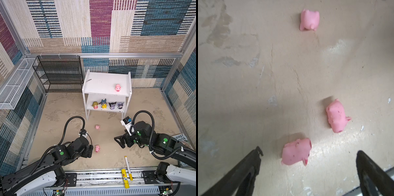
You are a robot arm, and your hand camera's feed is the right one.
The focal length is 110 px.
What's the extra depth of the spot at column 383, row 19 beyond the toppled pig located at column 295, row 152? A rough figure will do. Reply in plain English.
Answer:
7 centimetres farther.
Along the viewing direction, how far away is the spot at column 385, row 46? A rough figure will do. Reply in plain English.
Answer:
It's about 21 centimetres away.
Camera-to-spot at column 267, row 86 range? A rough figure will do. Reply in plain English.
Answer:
Depth: 19 centimetres.
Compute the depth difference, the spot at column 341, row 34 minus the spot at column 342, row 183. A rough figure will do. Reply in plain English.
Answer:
It's 3 centimetres deeper.
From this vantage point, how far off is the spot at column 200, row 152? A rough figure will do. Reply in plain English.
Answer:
I'd say 18 centimetres.
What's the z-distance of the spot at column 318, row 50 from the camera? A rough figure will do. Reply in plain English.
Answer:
Approximately 20 centimetres.
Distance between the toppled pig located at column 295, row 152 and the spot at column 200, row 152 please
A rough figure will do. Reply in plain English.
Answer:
Somewhere around 14 centimetres.
